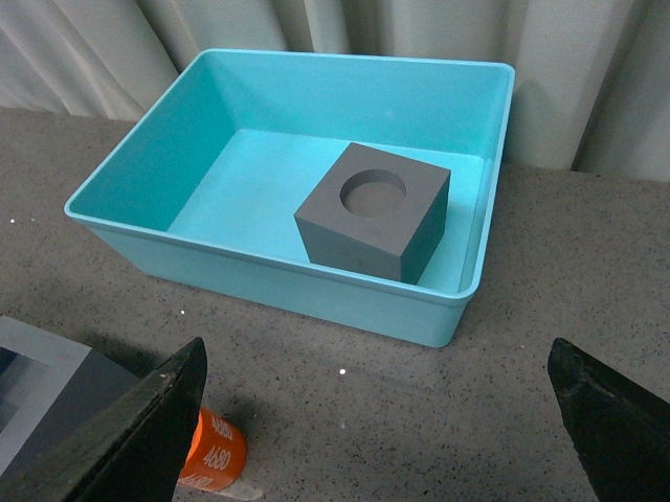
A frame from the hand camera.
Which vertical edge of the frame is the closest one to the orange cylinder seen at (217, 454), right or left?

left

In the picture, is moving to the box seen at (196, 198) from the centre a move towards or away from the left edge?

towards

